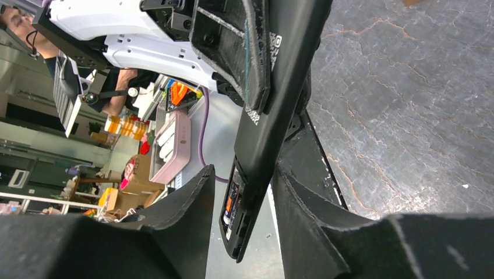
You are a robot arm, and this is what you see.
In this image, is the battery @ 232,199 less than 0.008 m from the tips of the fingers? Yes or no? no
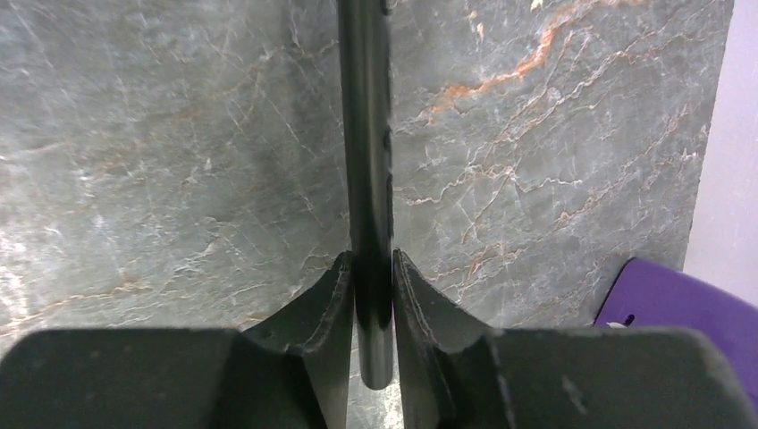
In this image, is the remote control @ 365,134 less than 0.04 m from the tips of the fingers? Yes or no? no
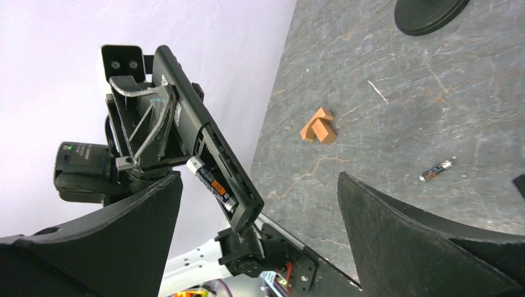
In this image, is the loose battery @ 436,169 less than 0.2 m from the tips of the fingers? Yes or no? no
